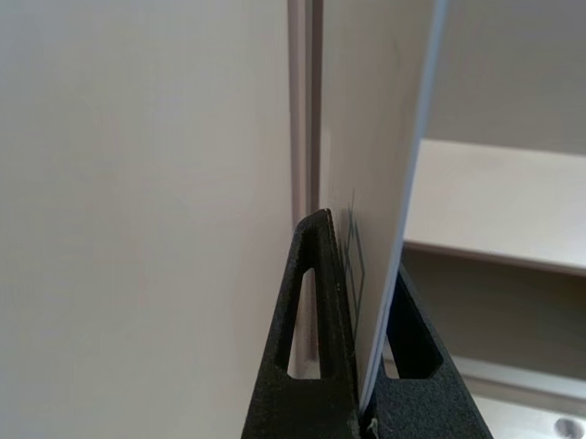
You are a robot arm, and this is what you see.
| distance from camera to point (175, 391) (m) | 0.516 |
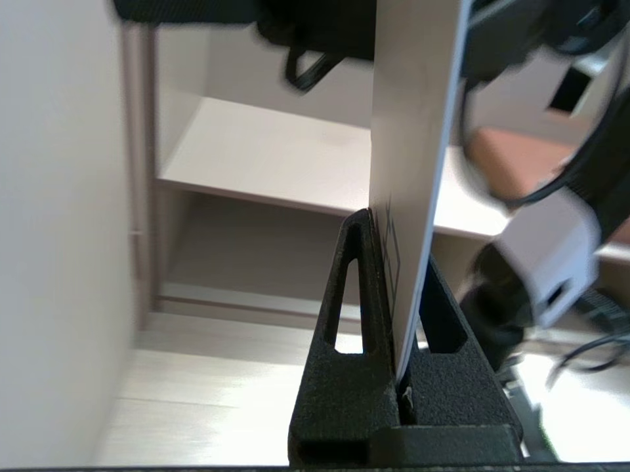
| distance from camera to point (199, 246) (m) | 1.204 |
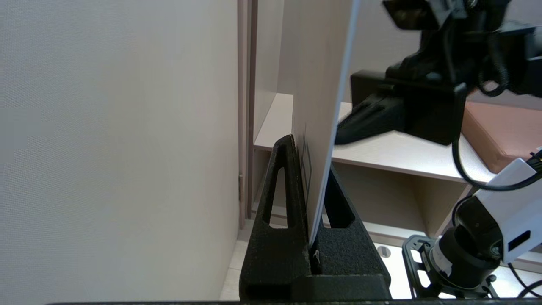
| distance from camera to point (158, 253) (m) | 0.450 |
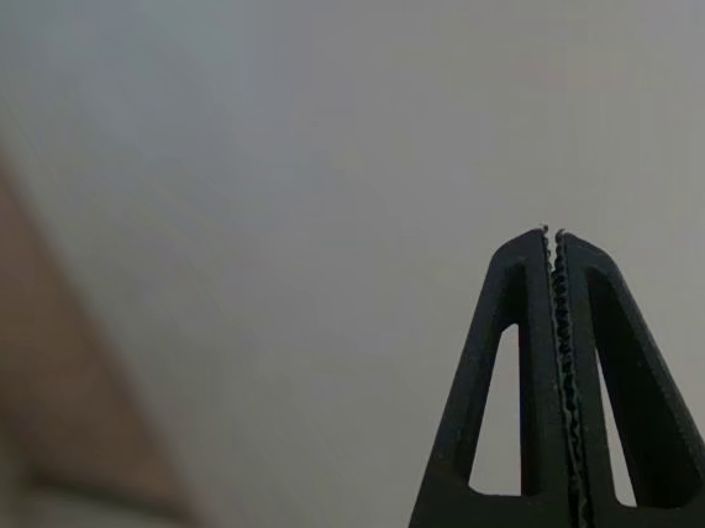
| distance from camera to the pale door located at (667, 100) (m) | 0.423 |
